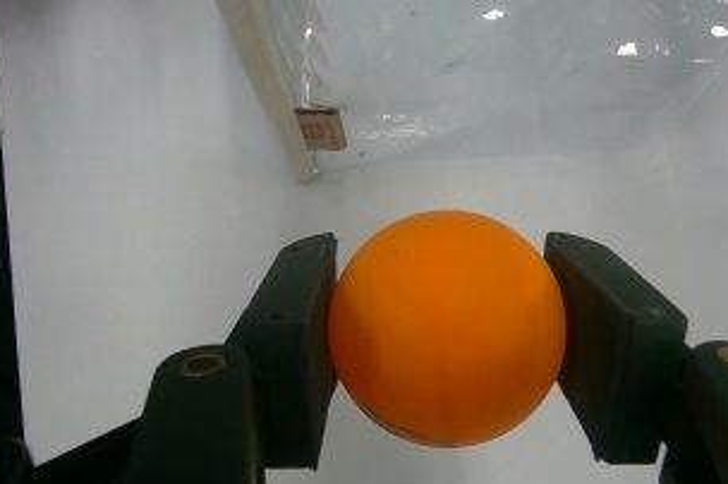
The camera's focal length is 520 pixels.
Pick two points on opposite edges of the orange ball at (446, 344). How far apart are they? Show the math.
True span ≈ 4.2 cm
Edge pixels: (446, 212), (446, 444)
Apparent span = 444 − 212 = 232 px
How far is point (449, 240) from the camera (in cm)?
9.2
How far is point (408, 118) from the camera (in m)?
0.26
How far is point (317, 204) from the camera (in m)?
0.26
